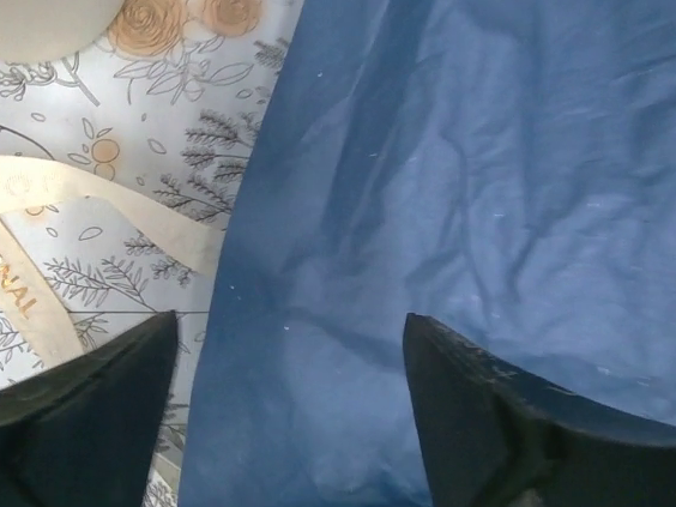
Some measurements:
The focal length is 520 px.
(1) Measure the straight-line distance from the spot at (163,454) to the spot at (481,139). Use millimeters. A rough figure will do.
Solution: 202
(2) Quick one: depth of the spot at (217,76) in millimeters? A rough figure will do.
Solution: 234
(3) distance from camera to the spot at (364,213) in millimeters? A rough figure will do.
Solution: 221
